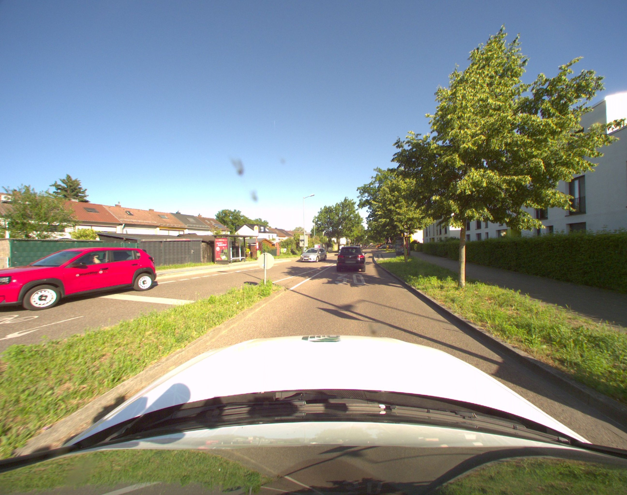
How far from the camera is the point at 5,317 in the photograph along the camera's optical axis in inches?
203

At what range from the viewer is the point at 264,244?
2856 cm

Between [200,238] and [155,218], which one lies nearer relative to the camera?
[200,238]

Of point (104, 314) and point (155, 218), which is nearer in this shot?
point (104, 314)

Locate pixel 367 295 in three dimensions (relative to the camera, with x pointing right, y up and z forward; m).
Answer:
(1.56, -1.54, 7.41)

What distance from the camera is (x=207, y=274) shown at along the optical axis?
42.3ft

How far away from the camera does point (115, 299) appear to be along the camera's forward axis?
6.83m

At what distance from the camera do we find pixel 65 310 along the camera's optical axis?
5.67m

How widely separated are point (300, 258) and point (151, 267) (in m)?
20.1

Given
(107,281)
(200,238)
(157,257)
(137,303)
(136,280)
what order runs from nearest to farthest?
(137,303) < (107,281) < (136,280) < (157,257) < (200,238)

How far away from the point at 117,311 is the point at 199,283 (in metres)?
4.34

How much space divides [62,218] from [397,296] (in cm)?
2712

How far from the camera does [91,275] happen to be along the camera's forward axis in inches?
268

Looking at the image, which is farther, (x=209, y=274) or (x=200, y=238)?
(x=200, y=238)

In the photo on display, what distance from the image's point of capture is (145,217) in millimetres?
37438

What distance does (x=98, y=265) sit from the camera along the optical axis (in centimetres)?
698

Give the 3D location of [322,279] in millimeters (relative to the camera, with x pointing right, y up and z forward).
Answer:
(236, -1556, 11063)

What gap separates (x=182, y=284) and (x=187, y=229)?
3733 centimetres

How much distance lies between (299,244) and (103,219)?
89.2 ft

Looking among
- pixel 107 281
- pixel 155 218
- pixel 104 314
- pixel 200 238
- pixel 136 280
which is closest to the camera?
pixel 104 314

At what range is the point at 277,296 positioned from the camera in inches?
271

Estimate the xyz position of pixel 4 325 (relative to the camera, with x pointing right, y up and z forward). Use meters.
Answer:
(-6.19, -1.54, 4.63)

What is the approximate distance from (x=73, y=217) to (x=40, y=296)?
22306mm
